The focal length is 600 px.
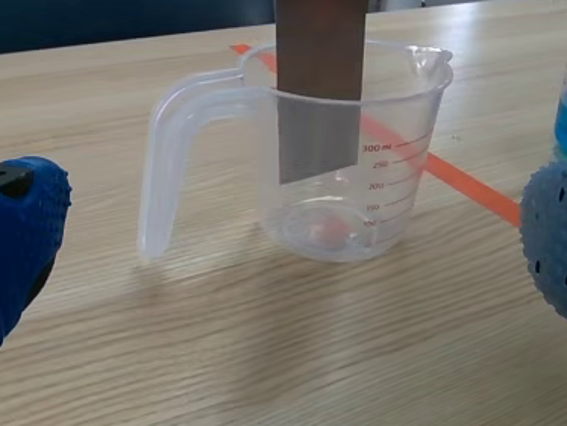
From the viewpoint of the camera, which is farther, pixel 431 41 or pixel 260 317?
pixel 431 41

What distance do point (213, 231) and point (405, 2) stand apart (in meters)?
2.188

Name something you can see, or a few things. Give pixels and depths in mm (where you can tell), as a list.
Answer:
- beaker (332, 169)
- plate (323, 2): 257 mm

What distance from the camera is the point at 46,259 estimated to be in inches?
4.22

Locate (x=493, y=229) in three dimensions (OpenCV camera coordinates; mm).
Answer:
(110, 9, 322)

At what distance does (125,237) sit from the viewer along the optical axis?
29.9 centimetres

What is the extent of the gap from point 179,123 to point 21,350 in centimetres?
11.0

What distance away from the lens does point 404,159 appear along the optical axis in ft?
0.841

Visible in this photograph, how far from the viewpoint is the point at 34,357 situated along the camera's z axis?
225mm

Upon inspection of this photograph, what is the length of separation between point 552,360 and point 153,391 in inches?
6.07

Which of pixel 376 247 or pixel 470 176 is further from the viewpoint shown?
pixel 470 176

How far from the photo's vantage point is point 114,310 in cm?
25.1

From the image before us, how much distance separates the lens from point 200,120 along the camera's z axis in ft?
0.810

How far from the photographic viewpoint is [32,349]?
0.749 feet

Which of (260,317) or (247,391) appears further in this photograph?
(260,317)

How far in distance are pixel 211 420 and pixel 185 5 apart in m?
0.651

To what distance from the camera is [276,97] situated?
23.4 centimetres

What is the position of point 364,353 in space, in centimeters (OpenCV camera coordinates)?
(3.1, 5.5, 23.8)
